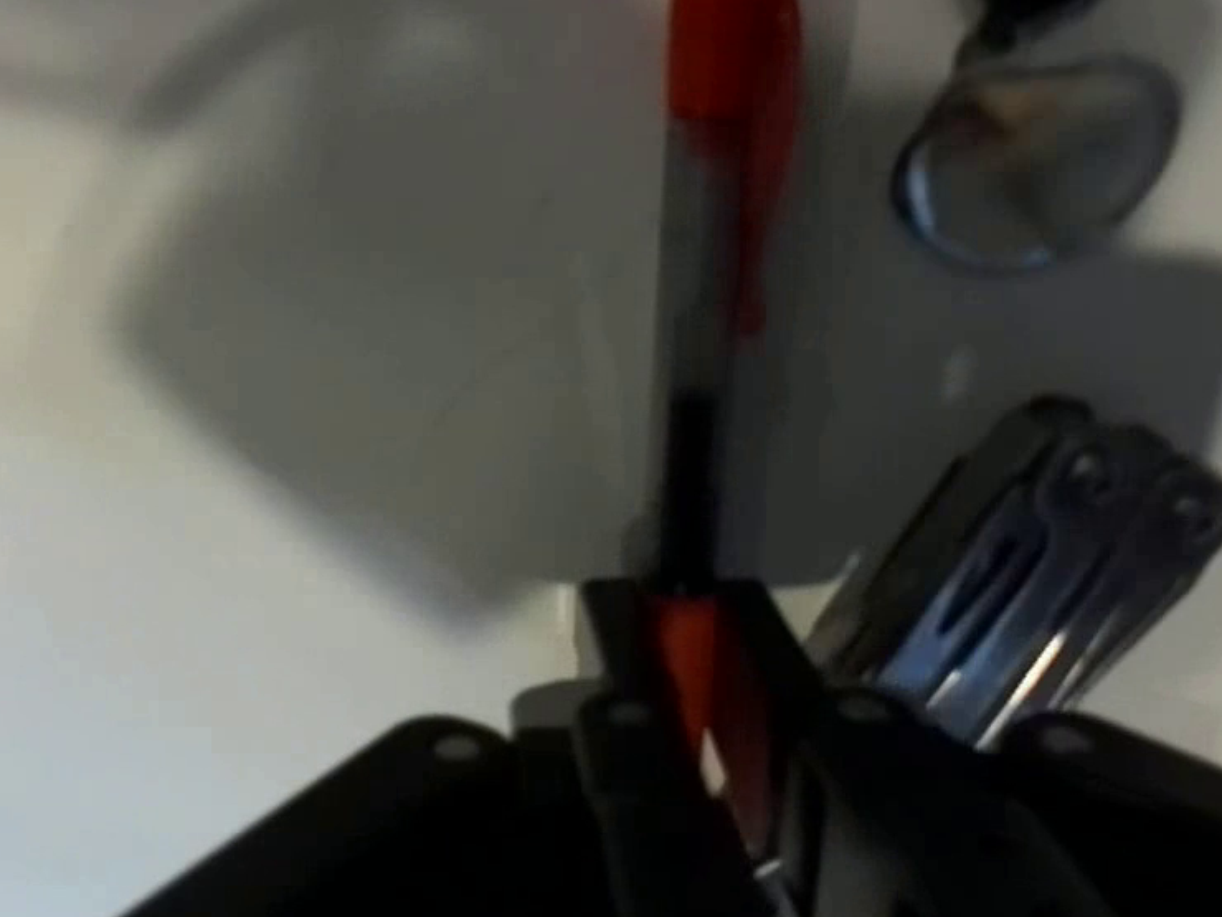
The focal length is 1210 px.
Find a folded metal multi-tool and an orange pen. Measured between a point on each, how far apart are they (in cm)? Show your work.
Folded metal multi-tool: pixel (1029, 562), depth ≈ 15.8 cm
Orange pen: pixel (697, 265), depth ≈ 15.2 cm
Difference across the image ≈ 5.8 cm
Depth difference = 15.8 - 15.2 = 0.6 cm
Total distance = √(difference across the image² + depth difference²) = √(5.8² + 0.6²) = 5.8 cm
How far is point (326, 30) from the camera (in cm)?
14.6
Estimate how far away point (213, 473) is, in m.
0.17
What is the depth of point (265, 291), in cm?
16.0
